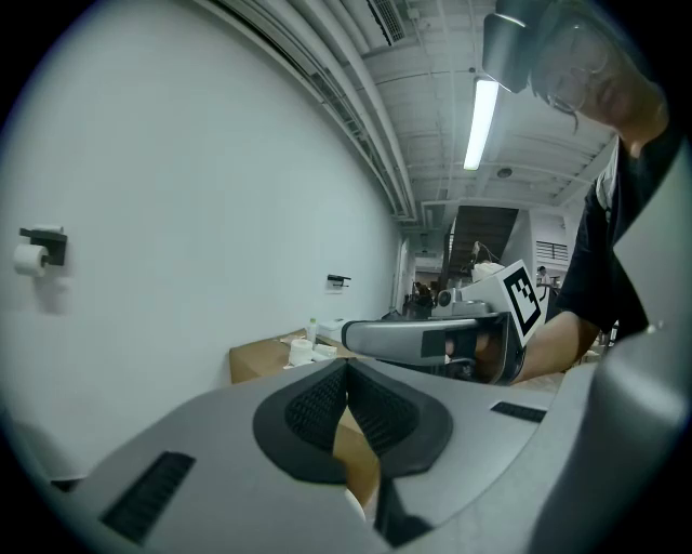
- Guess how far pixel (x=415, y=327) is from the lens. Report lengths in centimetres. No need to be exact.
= 11
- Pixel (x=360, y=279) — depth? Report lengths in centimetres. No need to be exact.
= 209
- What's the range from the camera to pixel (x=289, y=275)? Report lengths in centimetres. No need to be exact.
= 104
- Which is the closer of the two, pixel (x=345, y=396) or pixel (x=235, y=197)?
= pixel (x=345, y=396)
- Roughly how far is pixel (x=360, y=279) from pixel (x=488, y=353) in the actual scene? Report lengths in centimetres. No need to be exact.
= 199
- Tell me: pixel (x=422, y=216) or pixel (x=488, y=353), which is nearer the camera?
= pixel (x=488, y=353)
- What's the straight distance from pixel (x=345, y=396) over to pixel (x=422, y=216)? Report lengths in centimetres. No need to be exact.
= 403
